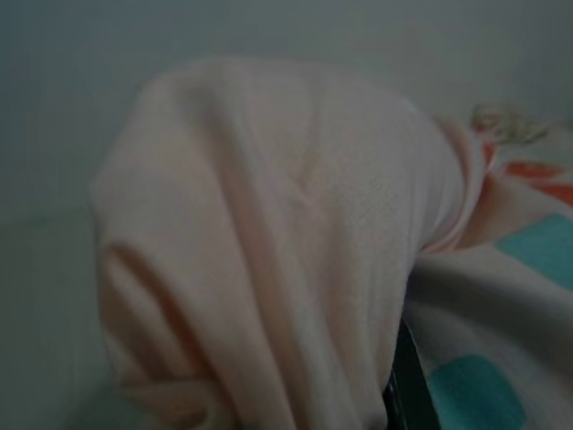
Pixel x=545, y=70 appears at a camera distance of 937 mm.
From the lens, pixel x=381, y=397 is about 64 mm away.
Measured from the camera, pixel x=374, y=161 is 73 mm away.
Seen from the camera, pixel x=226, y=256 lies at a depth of 64 mm.
